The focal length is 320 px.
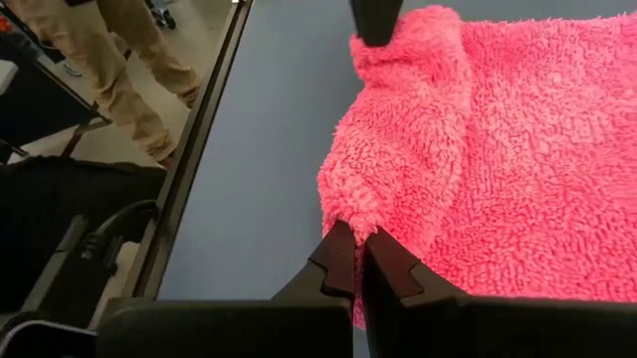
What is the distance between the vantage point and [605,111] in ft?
0.492

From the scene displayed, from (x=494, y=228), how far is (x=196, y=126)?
197mm

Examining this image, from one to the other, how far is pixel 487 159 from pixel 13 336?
0.185 meters

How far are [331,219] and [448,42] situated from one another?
0.332 feet

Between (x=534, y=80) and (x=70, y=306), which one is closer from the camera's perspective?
(x=70, y=306)

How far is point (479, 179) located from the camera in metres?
0.141

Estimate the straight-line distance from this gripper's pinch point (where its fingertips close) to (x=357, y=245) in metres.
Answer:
0.022

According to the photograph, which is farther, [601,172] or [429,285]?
[601,172]

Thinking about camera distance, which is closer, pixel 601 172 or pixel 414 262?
pixel 414 262

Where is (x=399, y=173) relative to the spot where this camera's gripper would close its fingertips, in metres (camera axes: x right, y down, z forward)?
(0.017, -0.021, 0.004)

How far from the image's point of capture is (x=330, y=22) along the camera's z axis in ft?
0.860

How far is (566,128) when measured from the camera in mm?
149

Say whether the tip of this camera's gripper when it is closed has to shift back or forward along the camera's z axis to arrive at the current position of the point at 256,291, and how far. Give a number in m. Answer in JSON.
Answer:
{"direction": "forward", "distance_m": 0.031}

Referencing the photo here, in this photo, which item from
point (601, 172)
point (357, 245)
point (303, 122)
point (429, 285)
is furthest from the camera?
point (303, 122)

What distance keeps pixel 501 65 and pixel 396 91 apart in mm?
79

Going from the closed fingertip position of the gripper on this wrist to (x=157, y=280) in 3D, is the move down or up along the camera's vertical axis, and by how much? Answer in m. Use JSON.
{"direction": "down", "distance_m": 0.030}

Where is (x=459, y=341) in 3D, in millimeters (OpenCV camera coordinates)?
(17, 20, 39)

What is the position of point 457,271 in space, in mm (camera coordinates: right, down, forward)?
(52, 35, 122)

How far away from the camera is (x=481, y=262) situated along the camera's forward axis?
0.123m

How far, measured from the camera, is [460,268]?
0.122 meters

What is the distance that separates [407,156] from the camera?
0.118 meters

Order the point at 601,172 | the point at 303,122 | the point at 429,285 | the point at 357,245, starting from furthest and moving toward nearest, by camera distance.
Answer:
the point at 303,122 → the point at 601,172 → the point at 357,245 → the point at 429,285

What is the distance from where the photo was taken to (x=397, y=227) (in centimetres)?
11.1

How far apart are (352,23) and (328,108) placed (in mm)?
96

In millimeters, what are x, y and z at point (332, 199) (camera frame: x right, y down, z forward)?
(4, 6, 101)

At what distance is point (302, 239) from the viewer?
0.498 ft

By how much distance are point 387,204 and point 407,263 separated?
0.117 ft
